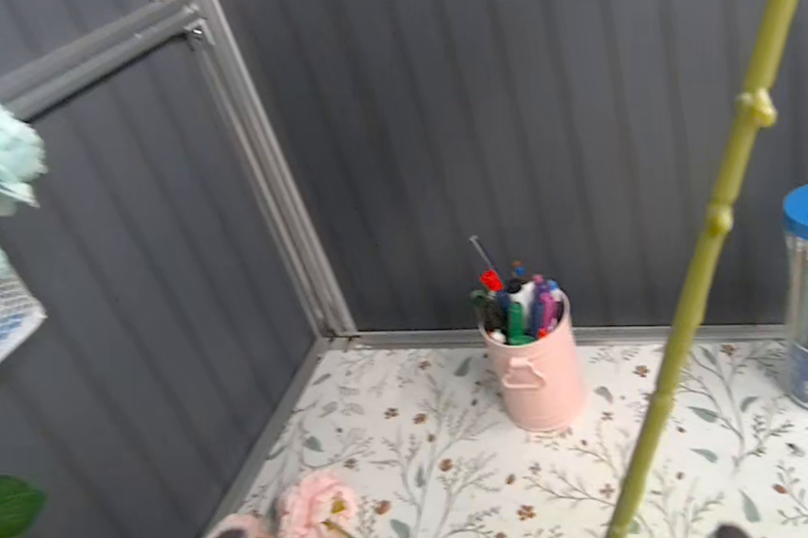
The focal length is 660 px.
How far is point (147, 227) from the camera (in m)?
0.671
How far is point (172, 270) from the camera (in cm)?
69.7
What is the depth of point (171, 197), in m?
0.707
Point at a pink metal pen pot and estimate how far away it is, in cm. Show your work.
Location: (536, 368)
Endpoints: (497, 377), (579, 355)
Apparent size = sqrt((579 - 497)^2 + (377 - 355)^2) = 85 px
True size ≈ 8.6 cm
Distance from the camera = focal length * true size / apparent size = 660 * 8.6 / 85 = 66.8 cm
